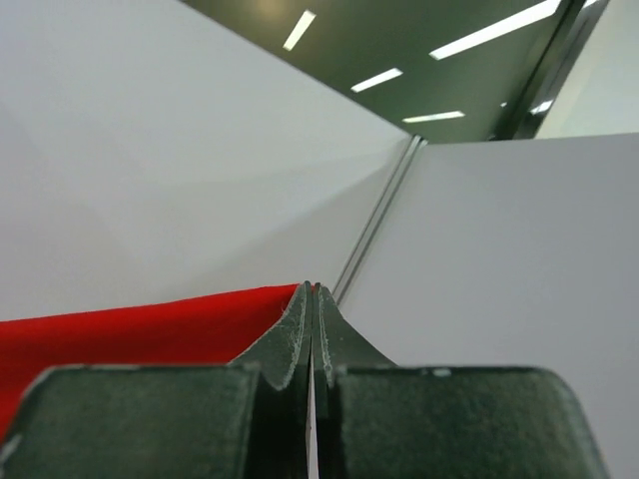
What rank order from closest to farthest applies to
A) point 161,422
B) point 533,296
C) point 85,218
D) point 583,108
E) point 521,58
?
point 161,422, point 533,296, point 85,218, point 521,58, point 583,108

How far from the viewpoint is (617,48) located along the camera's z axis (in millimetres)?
1695

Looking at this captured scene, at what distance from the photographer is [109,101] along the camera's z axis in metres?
0.722

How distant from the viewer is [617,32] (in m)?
1.680

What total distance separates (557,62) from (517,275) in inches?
61.47

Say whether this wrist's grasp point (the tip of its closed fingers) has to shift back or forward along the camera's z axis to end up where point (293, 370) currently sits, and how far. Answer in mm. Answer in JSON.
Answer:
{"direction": "back", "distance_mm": 76}

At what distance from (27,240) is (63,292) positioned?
12.0 centimetres

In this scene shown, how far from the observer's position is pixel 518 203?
1.892 feet

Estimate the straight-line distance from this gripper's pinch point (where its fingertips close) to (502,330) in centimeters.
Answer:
45.5

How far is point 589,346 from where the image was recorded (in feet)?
1.373

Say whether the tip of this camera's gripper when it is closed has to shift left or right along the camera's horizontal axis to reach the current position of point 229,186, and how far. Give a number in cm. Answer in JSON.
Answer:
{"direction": "left", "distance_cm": 18.1}

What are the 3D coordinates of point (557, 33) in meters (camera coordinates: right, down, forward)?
(1.009, -0.871, 1.623)

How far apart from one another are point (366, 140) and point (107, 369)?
33.88 inches

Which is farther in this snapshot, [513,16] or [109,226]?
[513,16]

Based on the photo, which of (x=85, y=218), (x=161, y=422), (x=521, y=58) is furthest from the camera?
(x=521, y=58)

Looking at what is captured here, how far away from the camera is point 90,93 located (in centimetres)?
71.2

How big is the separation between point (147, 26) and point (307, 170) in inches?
15.74

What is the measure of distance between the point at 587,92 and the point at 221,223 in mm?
1766

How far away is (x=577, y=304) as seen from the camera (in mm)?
447

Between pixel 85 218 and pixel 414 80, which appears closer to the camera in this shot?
pixel 85 218

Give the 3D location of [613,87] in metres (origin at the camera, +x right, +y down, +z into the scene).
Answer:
(1.325, -0.686, 1.729)

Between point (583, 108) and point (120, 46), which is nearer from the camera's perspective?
point (120, 46)

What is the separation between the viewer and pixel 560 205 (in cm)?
51.5

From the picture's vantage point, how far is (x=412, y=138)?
2.864 ft

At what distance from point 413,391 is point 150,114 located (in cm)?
82.3

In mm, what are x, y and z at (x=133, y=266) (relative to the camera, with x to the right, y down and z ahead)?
(-379, 55, 799)

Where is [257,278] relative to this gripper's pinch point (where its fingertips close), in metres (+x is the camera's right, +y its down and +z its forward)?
(-0.132, 0.064, 0.715)
